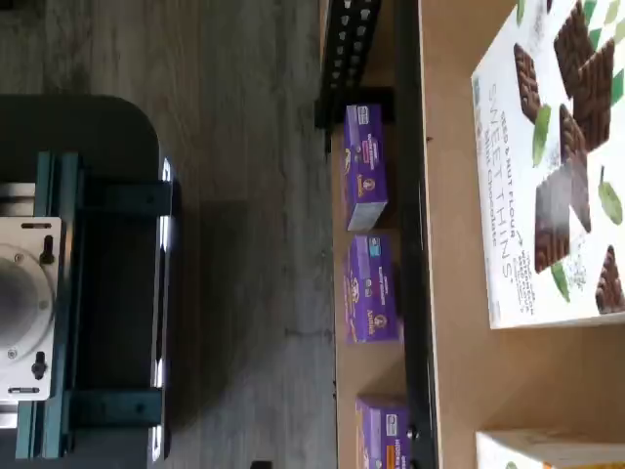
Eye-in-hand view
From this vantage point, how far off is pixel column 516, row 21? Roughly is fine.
It's about 26 cm away.
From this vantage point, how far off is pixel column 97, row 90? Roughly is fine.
It's about 109 cm away.
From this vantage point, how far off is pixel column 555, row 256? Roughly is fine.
It's about 23 cm away.
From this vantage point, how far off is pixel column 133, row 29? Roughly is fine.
It's about 112 cm away.
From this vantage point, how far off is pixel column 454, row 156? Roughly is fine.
It's about 33 cm away.
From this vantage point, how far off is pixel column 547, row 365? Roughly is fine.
It's about 31 cm away.
